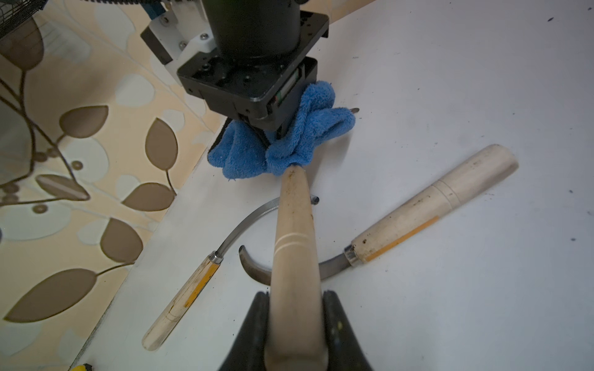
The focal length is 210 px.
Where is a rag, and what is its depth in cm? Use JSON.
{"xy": [308, 134], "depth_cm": 17.9}
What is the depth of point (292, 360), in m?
0.06
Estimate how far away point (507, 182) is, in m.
0.15
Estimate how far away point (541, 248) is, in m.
0.13
